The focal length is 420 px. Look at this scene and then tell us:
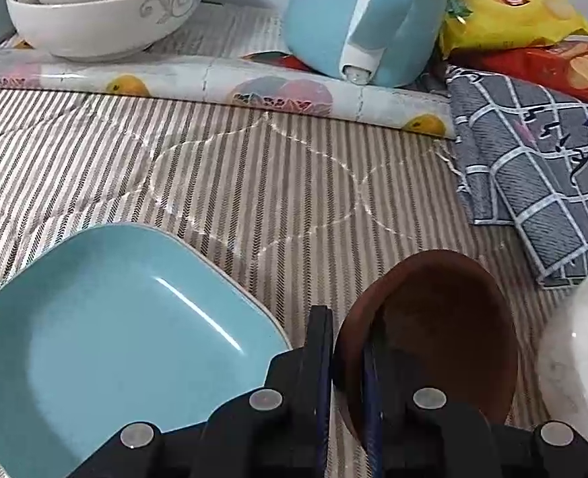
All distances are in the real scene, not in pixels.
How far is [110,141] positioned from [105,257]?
0.12 metres

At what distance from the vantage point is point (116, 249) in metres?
0.21

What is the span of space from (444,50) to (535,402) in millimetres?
332

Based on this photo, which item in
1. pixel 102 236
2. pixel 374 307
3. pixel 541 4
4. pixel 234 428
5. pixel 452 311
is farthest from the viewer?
pixel 541 4

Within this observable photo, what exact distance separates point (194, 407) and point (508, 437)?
15.9 cm

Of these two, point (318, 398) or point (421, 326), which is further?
point (421, 326)

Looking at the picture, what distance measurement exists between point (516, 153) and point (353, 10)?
0.552 feet

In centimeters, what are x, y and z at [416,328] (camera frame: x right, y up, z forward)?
(4.0, -3.0, 13.2)

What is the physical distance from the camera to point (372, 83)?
0.34 metres

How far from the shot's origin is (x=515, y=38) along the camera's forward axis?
34.2 centimetres

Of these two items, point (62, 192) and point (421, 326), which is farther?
point (62, 192)

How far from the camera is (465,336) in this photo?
12.7 cm

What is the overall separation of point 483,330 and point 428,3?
28.9cm

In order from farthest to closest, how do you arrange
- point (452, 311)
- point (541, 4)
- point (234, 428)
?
point (541, 4) → point (452, 311) → point (234, 428)

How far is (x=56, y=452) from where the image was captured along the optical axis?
0.15 metres

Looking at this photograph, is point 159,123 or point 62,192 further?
point 159,123

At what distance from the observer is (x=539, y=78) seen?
0.34 m

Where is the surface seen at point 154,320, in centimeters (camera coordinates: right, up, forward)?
(-7.3, -4.3, 20.5)

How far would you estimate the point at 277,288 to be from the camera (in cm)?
24.3

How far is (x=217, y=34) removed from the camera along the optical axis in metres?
0.38

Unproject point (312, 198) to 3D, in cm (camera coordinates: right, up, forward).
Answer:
(1.2, 2.8, 28.4)

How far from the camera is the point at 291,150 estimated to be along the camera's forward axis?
30.5 cm

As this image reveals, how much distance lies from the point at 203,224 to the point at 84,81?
166 mm
